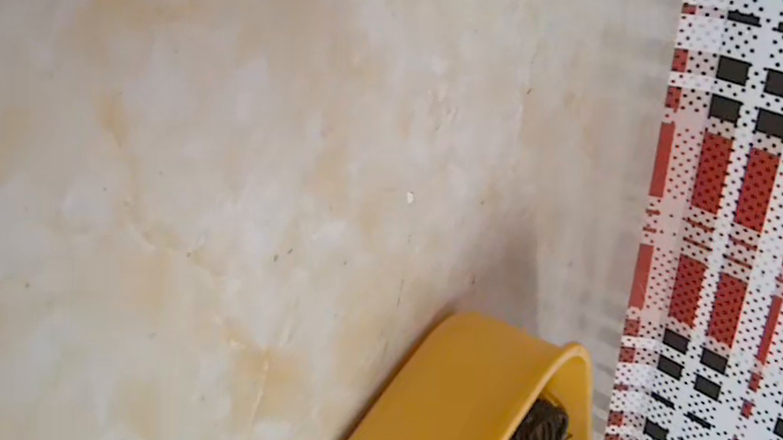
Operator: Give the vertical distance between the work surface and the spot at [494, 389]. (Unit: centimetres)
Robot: Its height is 5.0 cm.
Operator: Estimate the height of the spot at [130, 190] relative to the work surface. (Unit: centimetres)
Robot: It's 0.0 cm up.
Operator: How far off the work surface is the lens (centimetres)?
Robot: It's 17.3 cm up.
